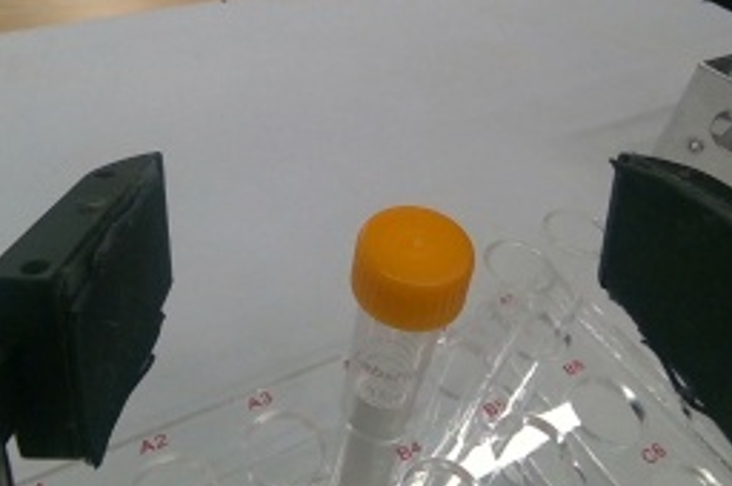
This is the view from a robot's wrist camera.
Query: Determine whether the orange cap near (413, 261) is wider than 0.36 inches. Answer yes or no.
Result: Yes.
